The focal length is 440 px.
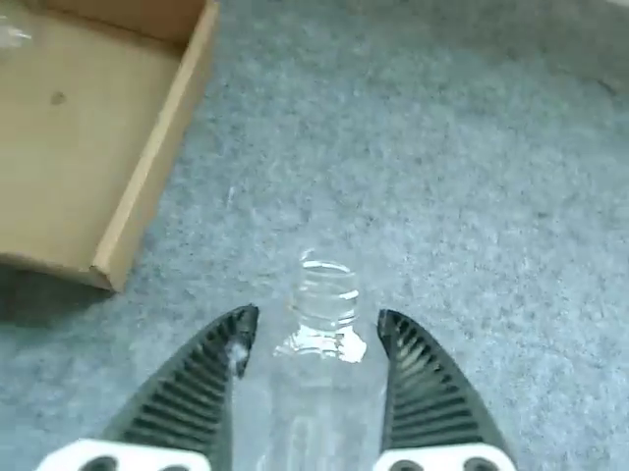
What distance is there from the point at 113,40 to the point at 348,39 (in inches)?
5.80

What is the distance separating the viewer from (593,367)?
25.5cm

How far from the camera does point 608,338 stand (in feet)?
0.87

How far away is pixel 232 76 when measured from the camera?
0.891ft

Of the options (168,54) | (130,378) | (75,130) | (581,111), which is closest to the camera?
(130,378)

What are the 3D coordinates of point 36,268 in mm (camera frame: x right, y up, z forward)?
(-120, -13, 185)

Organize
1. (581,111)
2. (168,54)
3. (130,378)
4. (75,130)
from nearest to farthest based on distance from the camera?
(130,378)
(75,130)
(168,54)
(581,111)

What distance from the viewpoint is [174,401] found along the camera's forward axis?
8.5cm

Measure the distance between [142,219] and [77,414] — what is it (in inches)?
3.54

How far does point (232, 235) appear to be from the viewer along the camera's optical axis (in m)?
0.23

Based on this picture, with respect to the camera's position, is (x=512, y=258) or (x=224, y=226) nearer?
(x=224, y=226)

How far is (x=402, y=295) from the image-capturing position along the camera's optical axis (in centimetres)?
24.4

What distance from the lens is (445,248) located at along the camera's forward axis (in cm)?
26.1

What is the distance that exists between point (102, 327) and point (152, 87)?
0.14 meters

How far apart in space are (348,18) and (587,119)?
18.8cm

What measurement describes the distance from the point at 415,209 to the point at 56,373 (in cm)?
20.1

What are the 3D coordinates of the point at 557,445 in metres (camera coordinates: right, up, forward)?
(0.122, -0.111, 0.234)

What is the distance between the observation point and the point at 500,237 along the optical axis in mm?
272

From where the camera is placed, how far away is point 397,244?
0.836ft

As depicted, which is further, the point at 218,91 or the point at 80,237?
the point at 218,91

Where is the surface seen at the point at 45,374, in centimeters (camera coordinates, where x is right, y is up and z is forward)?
(-12.3, -6.1, 19.5)

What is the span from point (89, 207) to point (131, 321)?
6.2 centimetres
